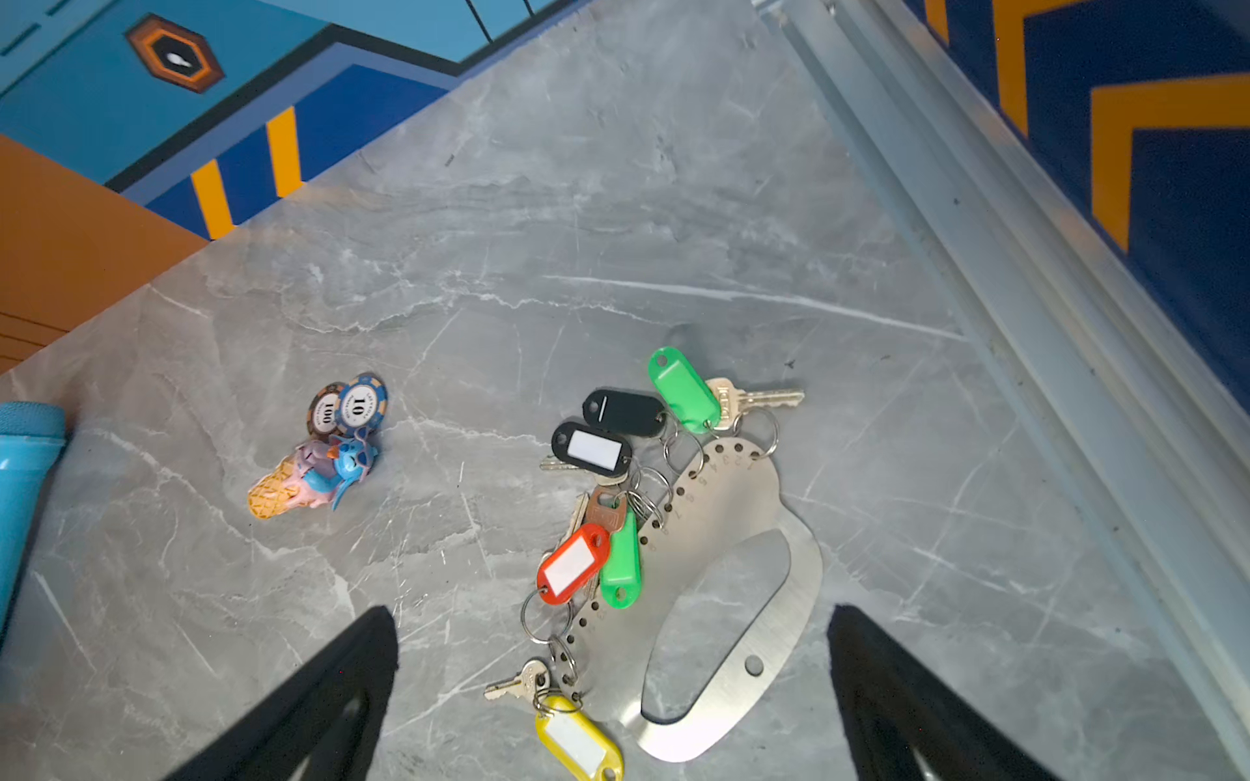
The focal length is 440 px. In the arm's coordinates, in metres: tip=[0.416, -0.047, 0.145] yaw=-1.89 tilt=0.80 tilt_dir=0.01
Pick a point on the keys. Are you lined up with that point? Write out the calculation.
Keys: at (606, 509)
Going straight down, the gripper lands at: (691, 560)
Gap right in the picture ≈ -0.044 m
Gap up in the picture ≈ 0.024 m
Picture right, in the arm's axes = (cos(yaw), sin(yaw)) = (cos(-1.89), sin(-1.89)) = (-0.314, -0.949)
Picture up, in the arm's axes = (-sin(yaw), cos(yaw)) = (0.949, -0.314)
Move = gap right × picture right + gap up × picture up = -0.044 × (-0.314, -0.949) + 0.024 × (0.949, -0.314) = (0.037, 0.034) m
Target = tip + move = (0.416, -0.047) + (0.037, 0.034) = (0.453, -0.013) m
Length of the move = √(0.037² + 0.034²) = 0.050 m
Lined up (within 0.02 m)? 0.050 ≥ 0.02, so no
